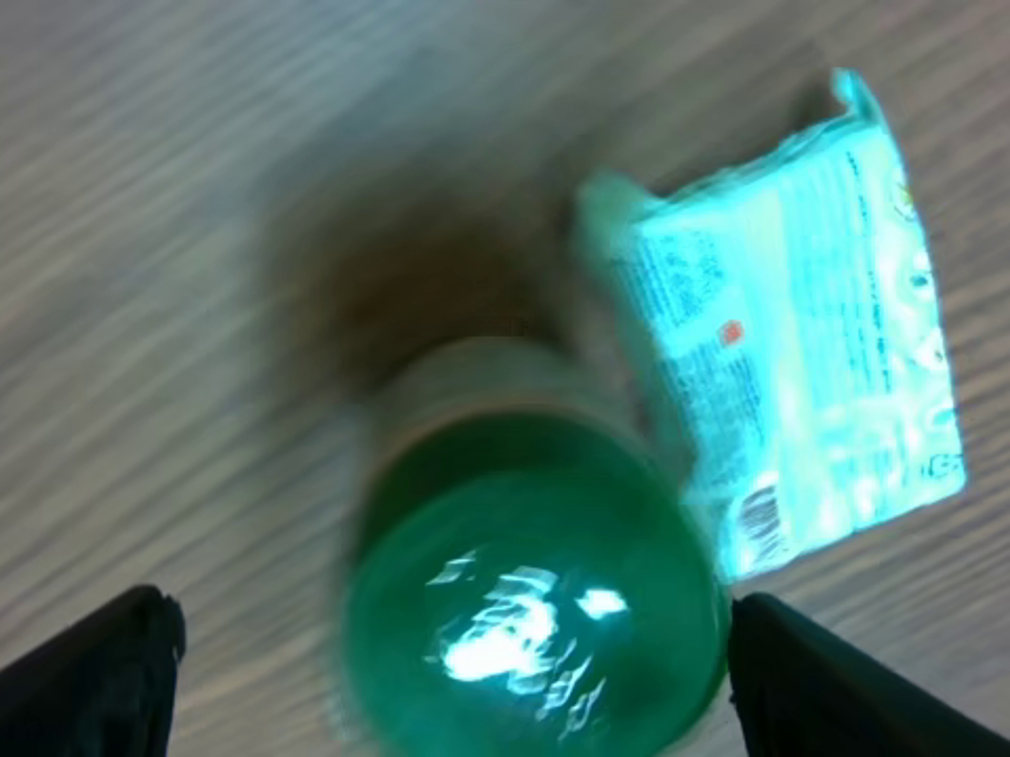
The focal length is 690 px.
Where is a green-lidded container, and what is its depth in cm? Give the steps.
Position in the image: (533, 644)
Endpoints: (358, 547), (705, 547)
Apparent span = 705 − 358 = 347 px
True span ≈ 5.1 cm
Distance = focal length × true span / apparent span = 690 × 5.1 / 347 = 10.1 cm
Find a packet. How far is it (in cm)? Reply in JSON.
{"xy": [762, 270], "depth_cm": 15.1}
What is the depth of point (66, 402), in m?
0.179
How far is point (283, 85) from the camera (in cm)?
16.0
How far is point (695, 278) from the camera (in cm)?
15.1
